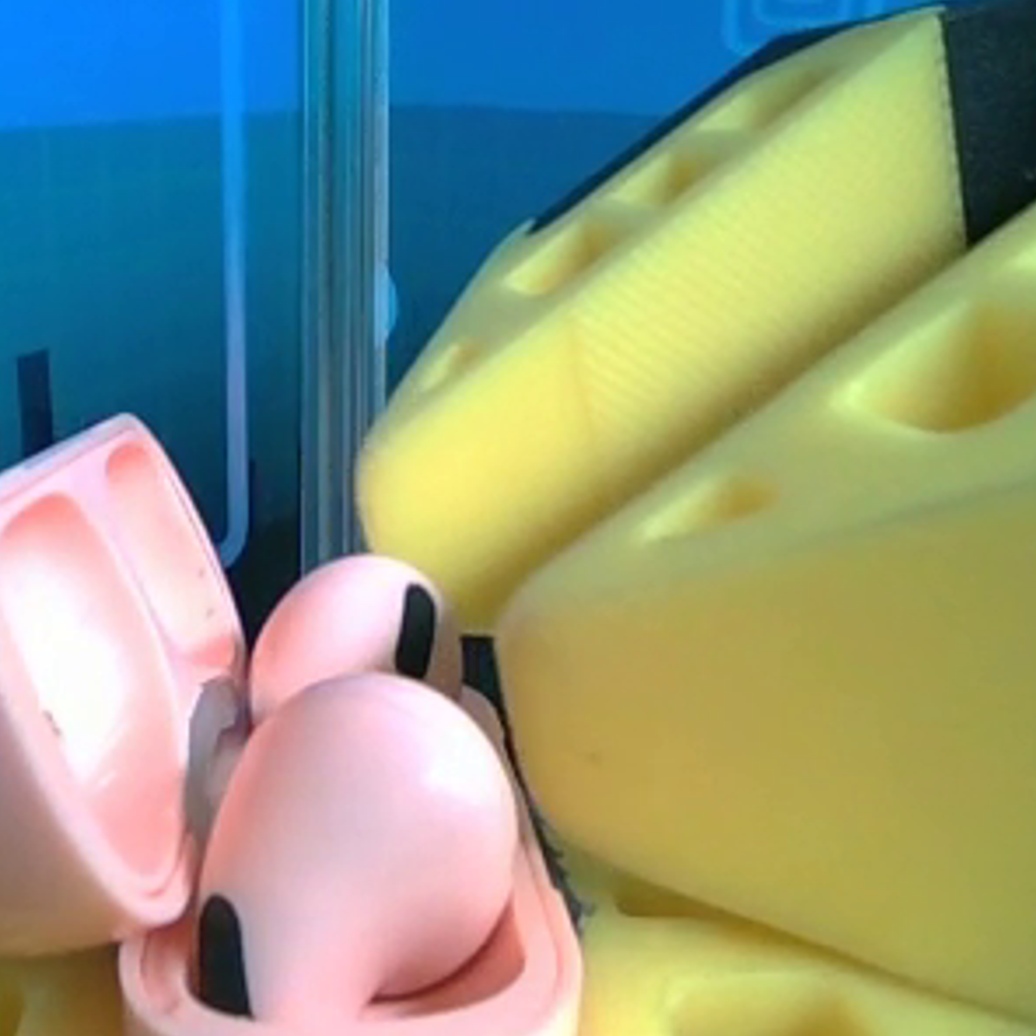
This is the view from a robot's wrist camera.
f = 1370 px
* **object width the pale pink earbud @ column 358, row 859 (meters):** 0.014
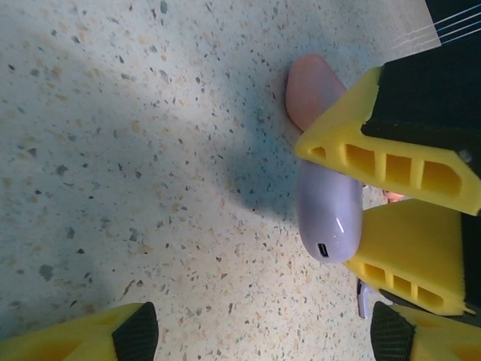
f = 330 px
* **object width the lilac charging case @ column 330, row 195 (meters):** 0.025
